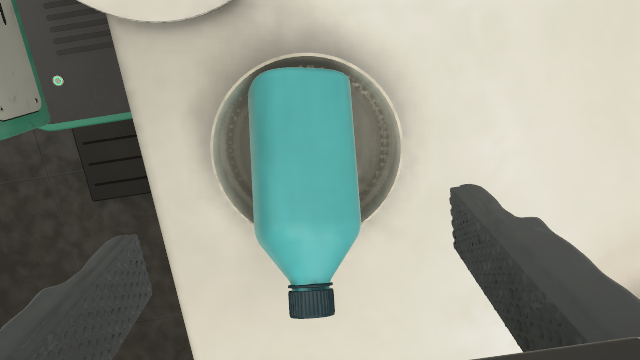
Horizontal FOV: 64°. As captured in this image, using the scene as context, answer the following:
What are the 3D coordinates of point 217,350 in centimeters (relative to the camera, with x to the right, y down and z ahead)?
(-8.7, 14.4, 43.6)

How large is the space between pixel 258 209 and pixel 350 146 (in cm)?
6.7

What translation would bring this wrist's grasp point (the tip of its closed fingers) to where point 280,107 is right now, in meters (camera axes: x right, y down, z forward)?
(-0.015, -0.065, 0.119)

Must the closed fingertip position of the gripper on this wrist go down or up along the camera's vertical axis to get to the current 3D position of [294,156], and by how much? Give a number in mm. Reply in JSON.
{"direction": "up", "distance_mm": 36}

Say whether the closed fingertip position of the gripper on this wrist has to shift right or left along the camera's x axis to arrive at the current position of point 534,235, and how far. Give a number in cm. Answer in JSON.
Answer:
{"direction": "right", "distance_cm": 6.3}

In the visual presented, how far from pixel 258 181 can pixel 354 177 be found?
58mm

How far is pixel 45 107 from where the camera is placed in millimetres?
374

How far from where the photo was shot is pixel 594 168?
39.6 centimetres

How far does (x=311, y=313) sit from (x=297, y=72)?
0.470ft

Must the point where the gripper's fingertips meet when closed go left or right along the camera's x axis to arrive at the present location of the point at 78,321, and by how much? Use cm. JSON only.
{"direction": "left", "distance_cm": 5.5}

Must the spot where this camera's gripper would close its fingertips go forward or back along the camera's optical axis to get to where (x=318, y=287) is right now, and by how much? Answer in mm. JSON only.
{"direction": "forward", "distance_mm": 126}

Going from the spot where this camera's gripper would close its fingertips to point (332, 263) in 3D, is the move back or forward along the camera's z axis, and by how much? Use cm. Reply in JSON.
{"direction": "forward", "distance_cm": 12.4}

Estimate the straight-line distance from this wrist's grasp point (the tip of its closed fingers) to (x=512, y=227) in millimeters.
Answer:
76

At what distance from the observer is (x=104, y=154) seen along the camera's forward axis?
1311 mm

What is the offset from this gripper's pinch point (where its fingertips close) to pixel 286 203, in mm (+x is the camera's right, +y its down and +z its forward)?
(-11, -9, 110)

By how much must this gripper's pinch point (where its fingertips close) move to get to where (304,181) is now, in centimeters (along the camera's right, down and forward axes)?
(-0.1, -2.1, 11.3)

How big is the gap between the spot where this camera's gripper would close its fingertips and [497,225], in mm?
72

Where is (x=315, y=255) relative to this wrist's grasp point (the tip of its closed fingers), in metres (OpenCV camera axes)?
(0.005, 0.022, 0.117)

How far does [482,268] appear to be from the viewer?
15.1 centimetres

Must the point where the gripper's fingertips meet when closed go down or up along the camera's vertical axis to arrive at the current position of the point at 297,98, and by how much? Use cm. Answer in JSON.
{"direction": "up", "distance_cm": 7.0}
